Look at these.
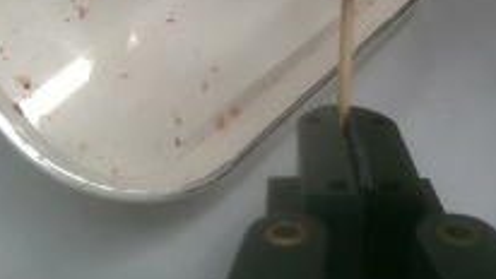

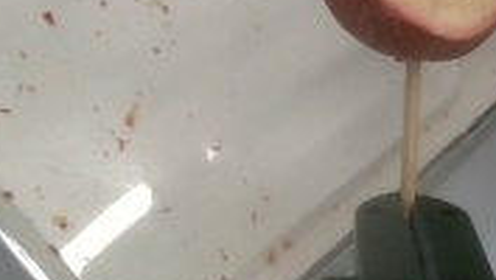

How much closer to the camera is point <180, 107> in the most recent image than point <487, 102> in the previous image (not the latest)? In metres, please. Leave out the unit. 0.035
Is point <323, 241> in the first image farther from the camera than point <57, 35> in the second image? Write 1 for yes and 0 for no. 0
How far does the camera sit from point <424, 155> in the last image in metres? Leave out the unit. 0.167
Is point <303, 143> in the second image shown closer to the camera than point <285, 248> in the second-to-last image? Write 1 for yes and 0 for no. 0
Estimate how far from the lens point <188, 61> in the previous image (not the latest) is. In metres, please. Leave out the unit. 0.137
